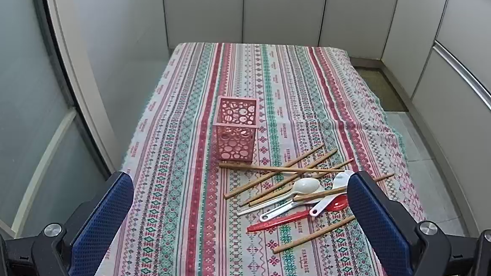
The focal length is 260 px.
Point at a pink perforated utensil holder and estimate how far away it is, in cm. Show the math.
Pixel: (236, 112)
Endpoints: (233, 160), (236, 97)
Size in pixels = sqrt((236 - 233)^2 + (160 - 97)^2) = 63 px
True size: about 12.2 cm
Distance = focal length * true size / size in pixels = 260 * 12.2 / 63 = 50.3 cm
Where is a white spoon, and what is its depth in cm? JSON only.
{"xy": [305, 185], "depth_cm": 44.1}
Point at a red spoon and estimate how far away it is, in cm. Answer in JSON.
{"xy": [340, 202], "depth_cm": 42.2}
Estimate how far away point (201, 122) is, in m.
0.58
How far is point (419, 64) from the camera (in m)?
0.99
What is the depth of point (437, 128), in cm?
85.5
